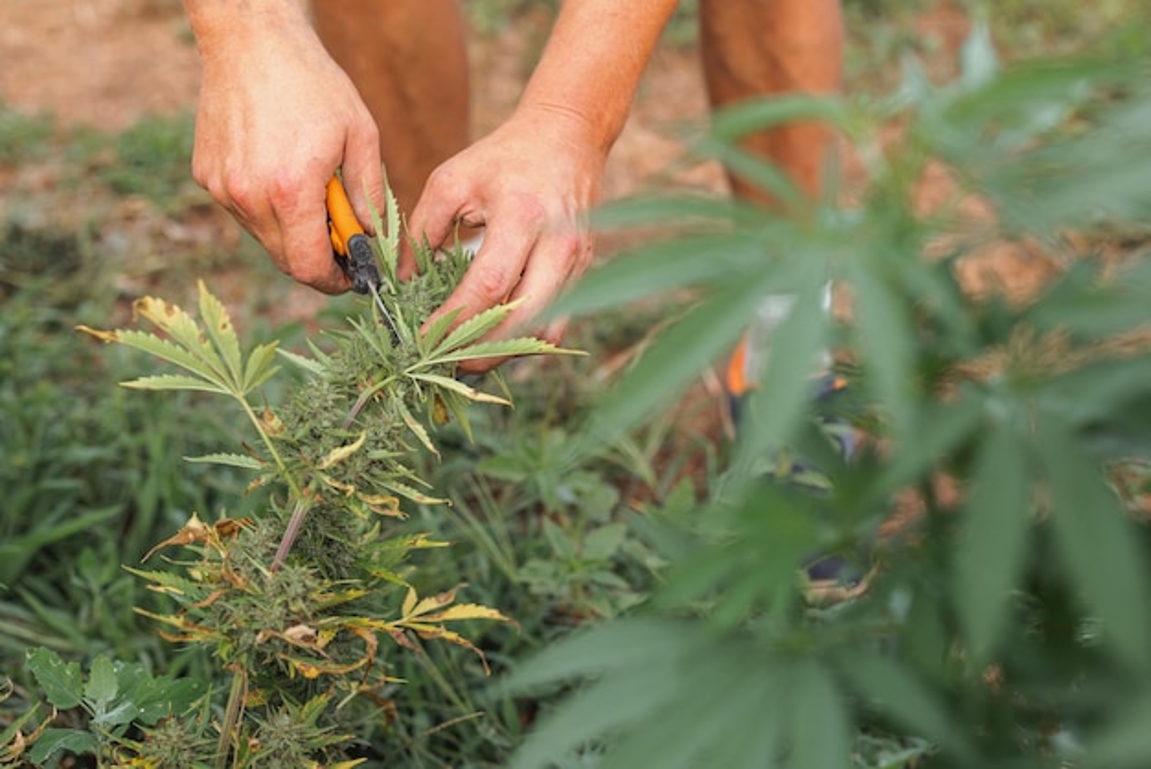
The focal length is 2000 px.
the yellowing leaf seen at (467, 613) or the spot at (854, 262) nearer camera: the spot at (854, 262)
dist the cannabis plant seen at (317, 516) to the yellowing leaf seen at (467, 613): 4.3 in
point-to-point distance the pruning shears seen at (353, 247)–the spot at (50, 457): 19.2 in
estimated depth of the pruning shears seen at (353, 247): 50.5 in
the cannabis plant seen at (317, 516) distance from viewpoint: 45.9 in
